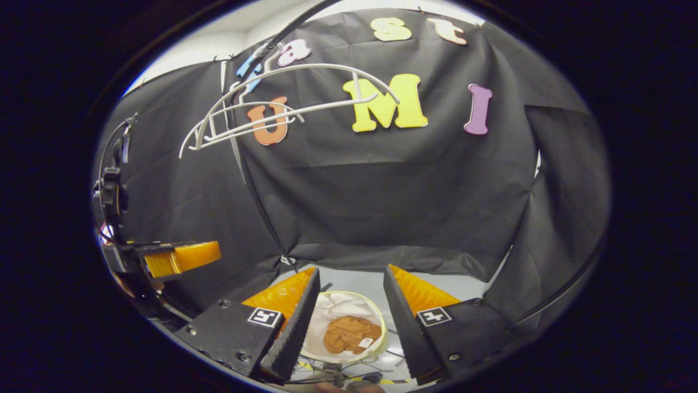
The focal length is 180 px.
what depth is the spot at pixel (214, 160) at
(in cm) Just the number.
70.9
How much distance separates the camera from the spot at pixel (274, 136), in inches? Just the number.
29.1
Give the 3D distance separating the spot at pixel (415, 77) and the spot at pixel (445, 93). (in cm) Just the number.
14.6
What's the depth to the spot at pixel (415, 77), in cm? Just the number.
50.6
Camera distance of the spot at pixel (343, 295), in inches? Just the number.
15.4
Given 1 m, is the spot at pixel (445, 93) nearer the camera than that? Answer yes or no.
Yes
